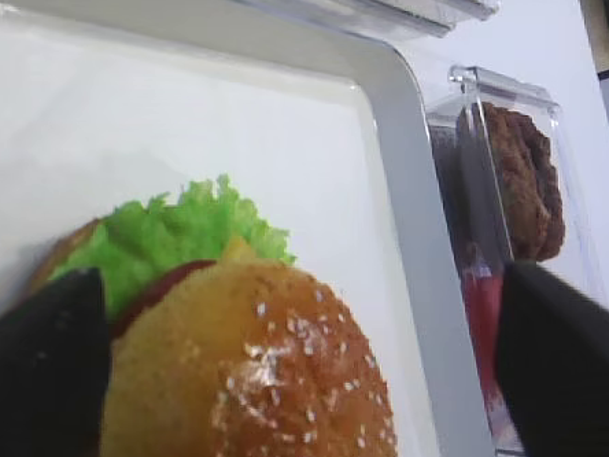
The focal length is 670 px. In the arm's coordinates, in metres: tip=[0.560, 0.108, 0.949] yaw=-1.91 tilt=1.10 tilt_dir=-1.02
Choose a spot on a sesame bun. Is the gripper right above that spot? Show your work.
Sesame bun: at (247, 419)
Spot straight below the gripper: (189, 354)
Error right in the picture ≈ 0.009 m
Error up in the picture ≈ -0.013 m
Picture right, in the arm's axes = (cos(yaw), sin(yaw)) = (cos(-1.91), sin(-1.91)) = (-0.333, -0.943)
Picture up, in the arm's axes = (-sin(yaw), cos(yaw)) = (0.943, -0.333)
Move = error right * picture right + error up * picture up = 0.009 * (-0.333, -0.943) + (-0.013) * (0.943, -0.333) = (-0.015, -0.004) m
Goal = tip + move = (0.560, 0.108) + (-0.015, -0.004) = (0.545, 0.104) m
Length of the move = sqrt((-0.015)^2 + (-0.004)^2) = 0.016 m
Lined up (within 0.02 m)? 0.016 < 0.02, so yes
